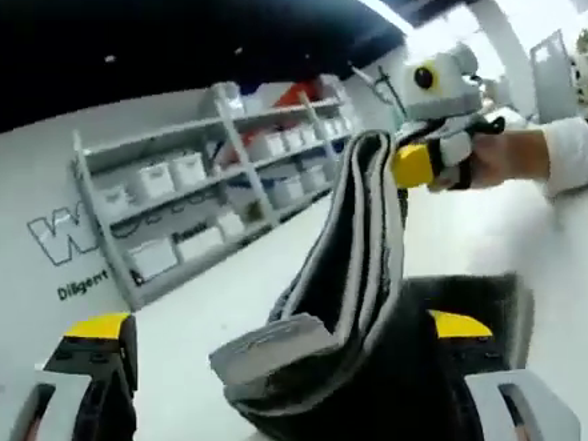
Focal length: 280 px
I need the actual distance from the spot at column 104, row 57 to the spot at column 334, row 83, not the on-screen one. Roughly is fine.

Around 454 cm, point to point.

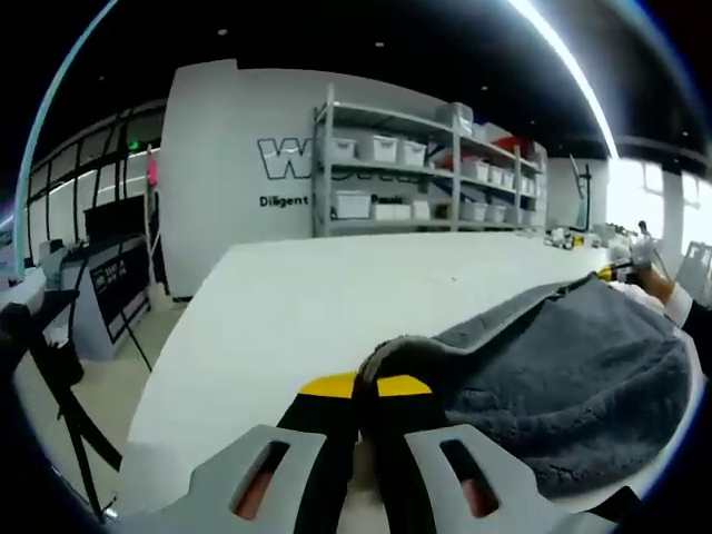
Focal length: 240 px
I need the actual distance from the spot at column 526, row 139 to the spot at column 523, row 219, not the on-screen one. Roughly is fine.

Around 199 cm, point to point.

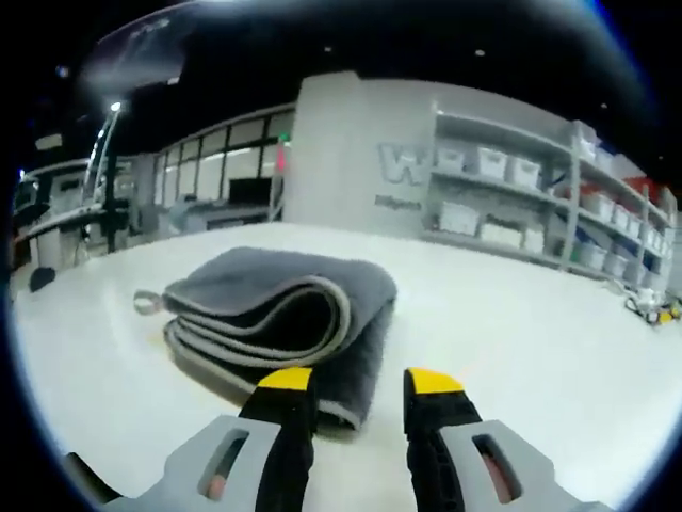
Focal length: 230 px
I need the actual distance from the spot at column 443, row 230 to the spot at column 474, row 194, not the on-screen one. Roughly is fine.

Around 71 cm, point to point.

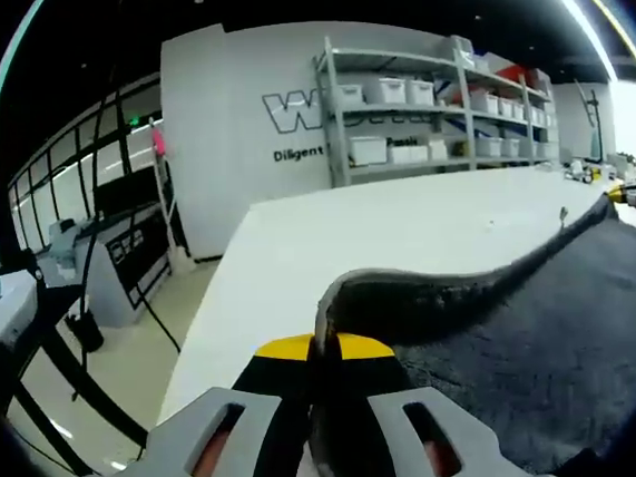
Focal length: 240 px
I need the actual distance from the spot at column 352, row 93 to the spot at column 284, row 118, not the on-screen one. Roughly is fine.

Around 78 cm, point to point.

